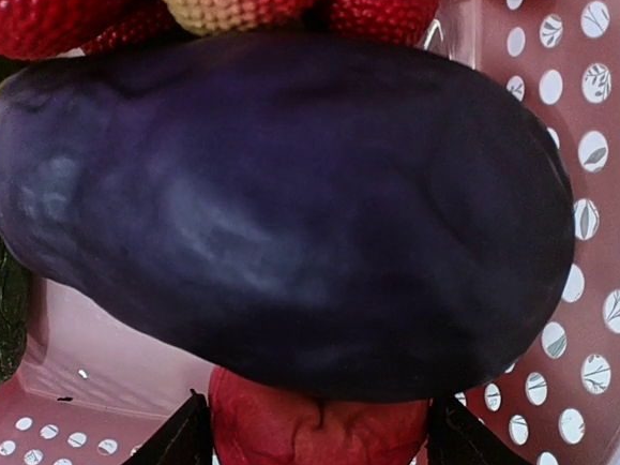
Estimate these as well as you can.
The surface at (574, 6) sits 59 millimeters from the camera.
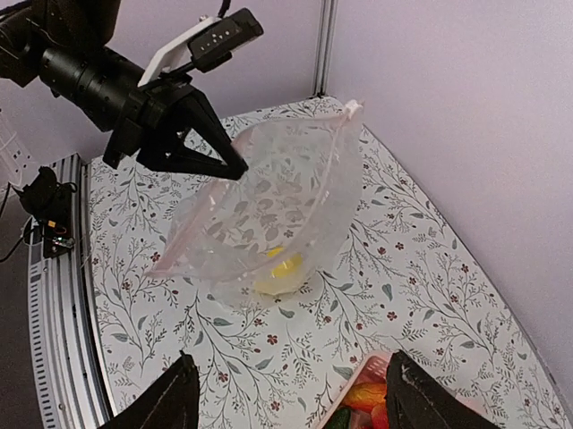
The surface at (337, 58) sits 764 millimeters from the camera.
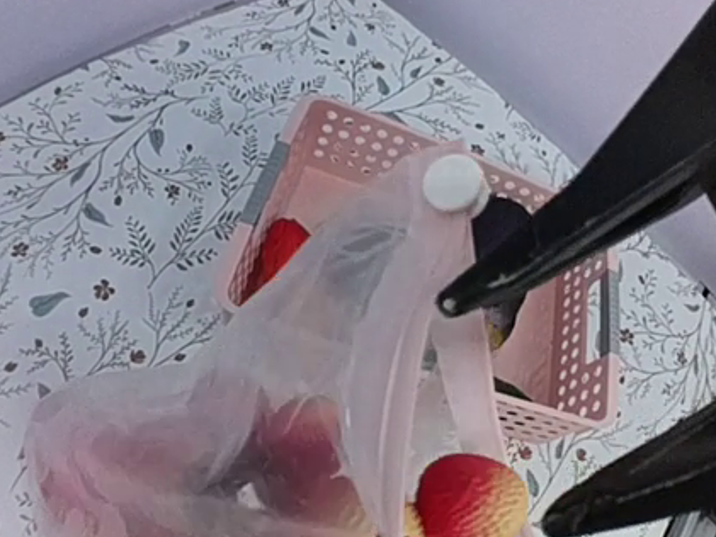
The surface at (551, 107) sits 677 millimeters from the camera.
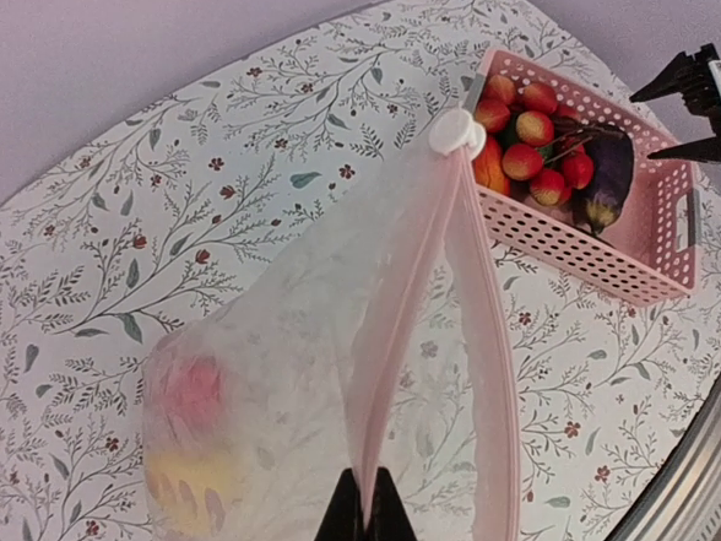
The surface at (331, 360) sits 367 millimeters from the camera.
